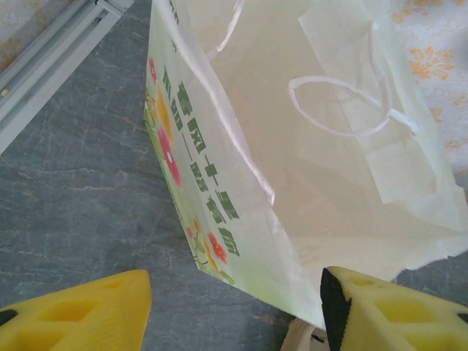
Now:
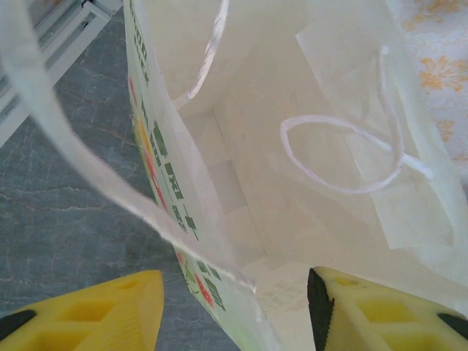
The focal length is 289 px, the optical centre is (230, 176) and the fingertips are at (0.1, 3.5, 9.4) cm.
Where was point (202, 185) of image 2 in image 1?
[228, 120]
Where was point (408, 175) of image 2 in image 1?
[396, 132]
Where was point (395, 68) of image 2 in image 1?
[384, 41]
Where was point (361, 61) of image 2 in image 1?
[356, 36]
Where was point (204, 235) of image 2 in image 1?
[225, 173]
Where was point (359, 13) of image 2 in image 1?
out of view
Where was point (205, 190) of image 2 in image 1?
[230, 124]
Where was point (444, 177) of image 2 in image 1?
[427, 133]
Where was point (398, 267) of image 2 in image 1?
[390, 220]
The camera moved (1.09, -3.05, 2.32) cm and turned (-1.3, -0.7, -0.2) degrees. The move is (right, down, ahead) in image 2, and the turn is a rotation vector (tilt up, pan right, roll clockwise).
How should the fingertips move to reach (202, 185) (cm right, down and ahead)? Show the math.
In image 1: (228, 120)
Lens distortion: small
Without the rotation = (228, 120) rotated by (1.3, 0.7, 0.2) degrees = (232, 113)
Shift in y = 113 - 185 = -72 px
Pixels from centre = 113 - 176 = -63 px
Depth = (focal length × move down - pixels from centre × move ahead) / shift = (289 × (-3.05) - (-63) × 2.32) / (-72) = (-881.45 - (-146.16)) / (-72) = -735.29 / (-72) = 10.2 cm
Right of the camera = (x - centre x) × depth / focal length = (202 - 230) × 10.2 / 289 = -1.0 cm
Down from the camera = (y - centre y) × depth / focal length = (185 - 176) × 10.2 / 289 = 0.3 cm
Offset = (right, down, depth) - fingertips = (-1.0, 0.3, 10.2) - (0.1, 3.5, 9.4) = (-1.1, -3.2, 0.8) cm
Between the fingers? no
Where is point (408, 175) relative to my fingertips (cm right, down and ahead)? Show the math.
In image 1: (396, 132)
Lens distortion: small
Without the rotation = (396, 132) rotated by (1.3, 0.7, 0.2) degrees = (402, 126)
Shift in y = 126 - 175 = -49 px
Pixels from centre = 126 - 176 = -50 px
Depth = (focal length × move down - pixels from centre × move ahead) / shift = (289 × (-3.05) - (-50) × 2.32) / (-49) = (-881.45 - (-116)) / (-49) = -765.45 / (-49) = 15.6 cm
Right of the camera = (x - centre x) × depth / focal length = (408 - 230) × 15.6 / 289 = 9.6 cm
Down from the camera = (y - centre y) × depth / focal length = (175 - 176) × 15.6 / 289 = -0.1 cm
Offset = (right, down, depth) - fingertips = (9.6, -0.1, 15.6) - (0.1, 3.5, 9.4) = (9.5, -3.6, 6.2) cm
Between the fingers? no
